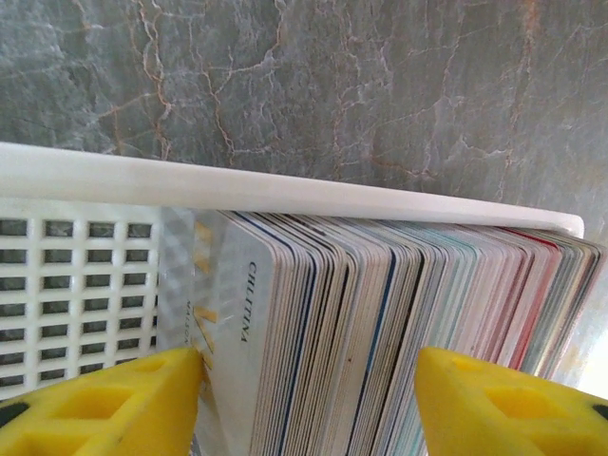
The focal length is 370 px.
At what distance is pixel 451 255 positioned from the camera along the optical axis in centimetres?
9.3

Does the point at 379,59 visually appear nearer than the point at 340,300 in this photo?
No

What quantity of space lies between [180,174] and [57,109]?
0.150 feet

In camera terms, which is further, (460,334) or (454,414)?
(460,334)

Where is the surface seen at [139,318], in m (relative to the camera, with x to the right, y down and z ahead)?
(-0.052, 0.029, 0.114)

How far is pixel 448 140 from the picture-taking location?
16.3 centimetres

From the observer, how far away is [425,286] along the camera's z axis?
0.296 ft

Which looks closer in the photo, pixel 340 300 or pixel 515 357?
pixel 340 300

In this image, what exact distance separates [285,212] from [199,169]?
0.021 meters

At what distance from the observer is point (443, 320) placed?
0.101 m

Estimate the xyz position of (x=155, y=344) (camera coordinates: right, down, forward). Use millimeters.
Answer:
(-49, 38, 119)

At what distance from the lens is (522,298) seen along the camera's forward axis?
0.406 feet

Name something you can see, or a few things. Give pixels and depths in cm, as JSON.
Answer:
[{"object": "long white slotted plastic tray", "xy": [285, 185], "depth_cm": 7.9}]

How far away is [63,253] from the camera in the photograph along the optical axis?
9.7 cm

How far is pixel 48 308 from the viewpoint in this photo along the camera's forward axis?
0.099 metres

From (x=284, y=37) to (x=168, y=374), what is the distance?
0.095 metres

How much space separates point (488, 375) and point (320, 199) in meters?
0.050

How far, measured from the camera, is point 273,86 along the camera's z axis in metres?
0.113
